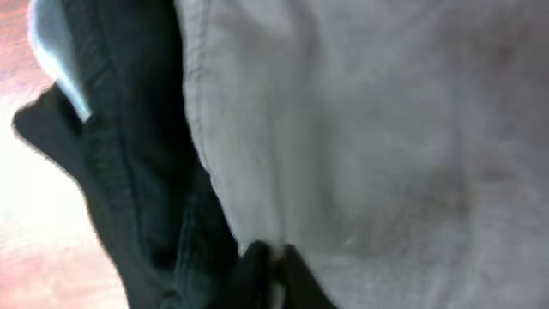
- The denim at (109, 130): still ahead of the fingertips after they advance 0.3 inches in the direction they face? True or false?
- True.
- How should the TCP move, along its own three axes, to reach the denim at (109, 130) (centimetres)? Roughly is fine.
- Measured from the fingertips in the gripper's frame, the denim at (109, 130) lies 6 centimetres left, 4 centimetres up and 2 centimetres forward.
